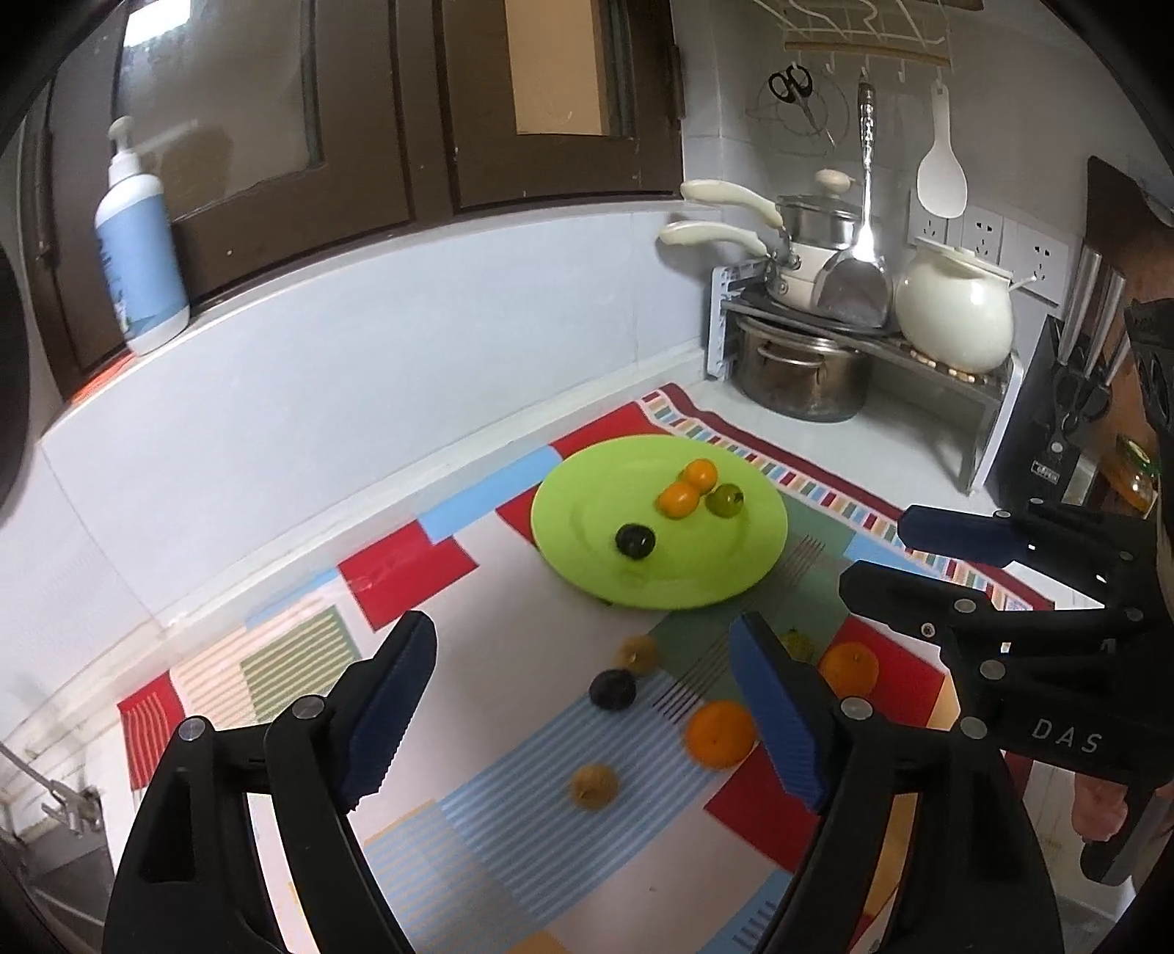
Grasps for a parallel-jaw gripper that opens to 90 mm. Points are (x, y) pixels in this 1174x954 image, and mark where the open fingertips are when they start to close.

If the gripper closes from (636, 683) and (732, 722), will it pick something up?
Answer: No

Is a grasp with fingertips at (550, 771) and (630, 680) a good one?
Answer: No

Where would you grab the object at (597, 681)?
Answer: [[597, 663], [657, 698]]

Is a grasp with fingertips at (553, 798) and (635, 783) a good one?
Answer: Yes

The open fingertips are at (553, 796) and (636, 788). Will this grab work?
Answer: Yes

